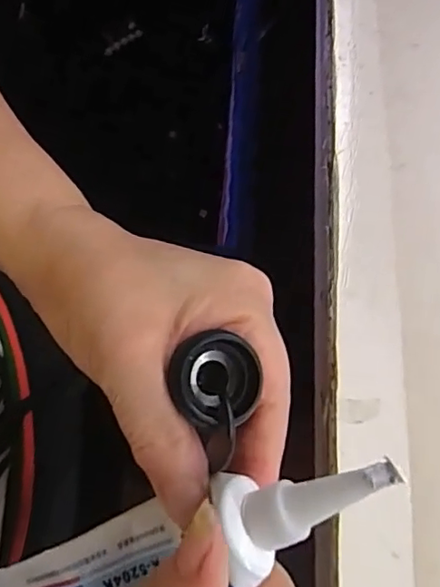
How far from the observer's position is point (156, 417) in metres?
0.170

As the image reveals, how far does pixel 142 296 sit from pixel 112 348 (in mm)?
19

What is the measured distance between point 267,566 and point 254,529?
0.42 inches

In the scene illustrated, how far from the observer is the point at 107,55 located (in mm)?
867

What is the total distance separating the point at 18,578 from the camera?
0.206 m

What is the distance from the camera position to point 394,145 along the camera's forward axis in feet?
0.802

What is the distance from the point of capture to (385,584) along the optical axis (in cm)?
20.8

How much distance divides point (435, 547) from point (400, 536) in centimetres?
1.1

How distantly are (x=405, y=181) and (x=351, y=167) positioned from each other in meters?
0.024

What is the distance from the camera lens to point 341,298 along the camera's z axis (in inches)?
8.92

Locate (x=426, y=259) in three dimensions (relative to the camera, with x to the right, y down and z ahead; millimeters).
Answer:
(86, -17, 232)

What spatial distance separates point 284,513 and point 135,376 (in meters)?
0.055

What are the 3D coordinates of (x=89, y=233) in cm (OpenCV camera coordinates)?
(-4.8, -2.4, 19.4)

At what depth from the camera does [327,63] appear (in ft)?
0.845

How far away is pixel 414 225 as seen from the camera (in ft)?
0.774

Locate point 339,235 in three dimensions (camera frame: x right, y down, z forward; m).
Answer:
(0.050, -0.027, 0.233)

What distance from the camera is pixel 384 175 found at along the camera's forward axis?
24.2cm
